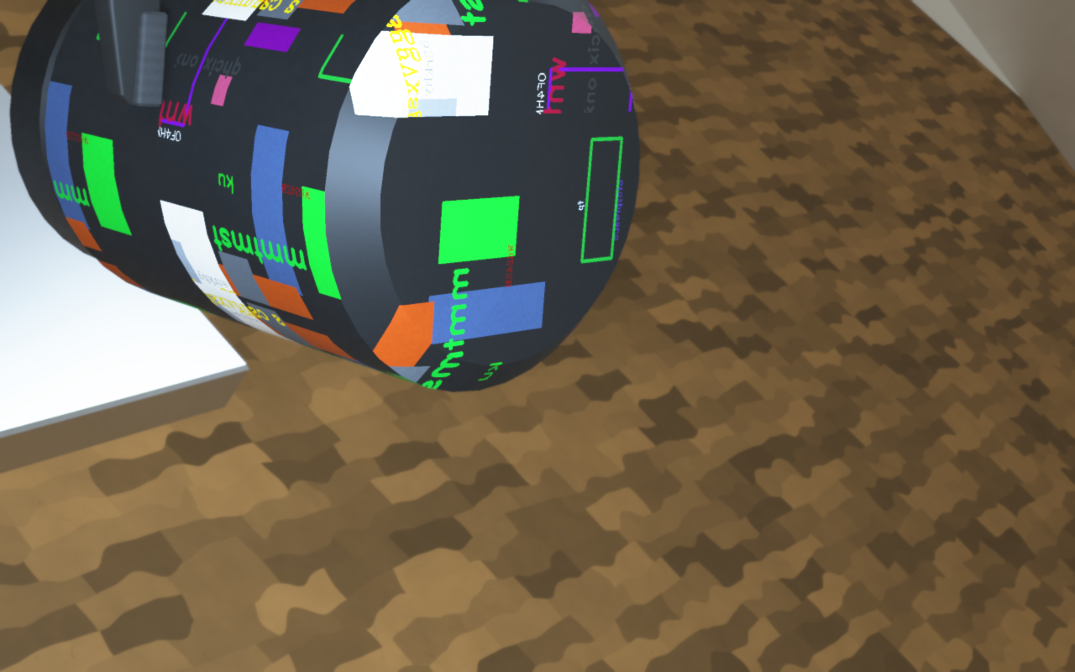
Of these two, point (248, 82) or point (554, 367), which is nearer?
point (248, 82)

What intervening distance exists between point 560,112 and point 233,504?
1.505m

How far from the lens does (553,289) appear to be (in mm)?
296

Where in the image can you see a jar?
(348, 171)

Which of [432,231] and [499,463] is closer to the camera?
[432,231]

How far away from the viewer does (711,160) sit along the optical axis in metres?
3.174

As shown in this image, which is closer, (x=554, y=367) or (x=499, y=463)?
(x=499, y=463)

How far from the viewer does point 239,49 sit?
28.3 centimetres

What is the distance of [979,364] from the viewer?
3.179 meters

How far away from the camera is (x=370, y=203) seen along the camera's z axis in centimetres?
26.4

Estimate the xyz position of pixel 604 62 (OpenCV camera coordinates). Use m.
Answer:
(0.011, -0.046, 0.293)

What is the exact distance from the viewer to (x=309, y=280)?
27.4cm

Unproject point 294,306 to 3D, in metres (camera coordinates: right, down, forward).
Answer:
(-0.040, -0.005, 0.284)

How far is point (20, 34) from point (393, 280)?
2032 millimetres

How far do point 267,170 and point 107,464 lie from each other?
147.0 cm

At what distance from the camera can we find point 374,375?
205.5 cm

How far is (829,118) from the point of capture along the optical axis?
3748mm

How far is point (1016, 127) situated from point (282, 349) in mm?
3086
